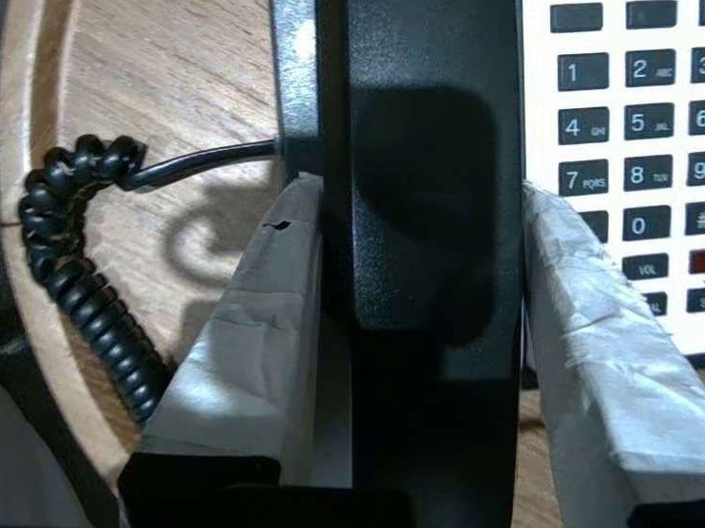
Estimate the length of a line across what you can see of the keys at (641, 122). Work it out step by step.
True size: about 1.5 cm
Endpoints: (624, 122), (673, 122)
Size in pixels = 673 - 624 = 49 px
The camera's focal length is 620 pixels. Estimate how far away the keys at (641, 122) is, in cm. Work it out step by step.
Depth = focal length * true size / size in pixels = 620 * 1.5 / 49 = 19.0 cm
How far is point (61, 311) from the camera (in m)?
0.209
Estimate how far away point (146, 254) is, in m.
0.222
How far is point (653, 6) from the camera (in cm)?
17.6
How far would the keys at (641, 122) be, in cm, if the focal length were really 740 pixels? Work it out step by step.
Depth = focal length * true size / size in pixels = 740 * 1.5 / 49 = 22.7 cm
